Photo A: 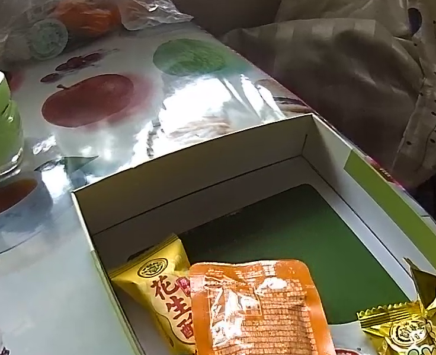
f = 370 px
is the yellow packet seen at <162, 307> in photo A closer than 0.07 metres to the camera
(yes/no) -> no
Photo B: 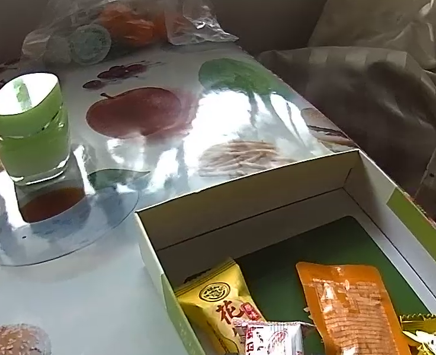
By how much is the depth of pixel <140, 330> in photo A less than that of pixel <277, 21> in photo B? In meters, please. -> 0.445
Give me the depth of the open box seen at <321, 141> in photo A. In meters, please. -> 0.217
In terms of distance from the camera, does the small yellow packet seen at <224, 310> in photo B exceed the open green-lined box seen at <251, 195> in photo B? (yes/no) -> no
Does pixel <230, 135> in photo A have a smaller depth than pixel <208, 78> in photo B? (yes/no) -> yes
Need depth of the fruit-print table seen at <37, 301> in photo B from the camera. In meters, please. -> 0.173
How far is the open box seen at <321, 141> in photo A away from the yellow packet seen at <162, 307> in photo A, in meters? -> 0.137
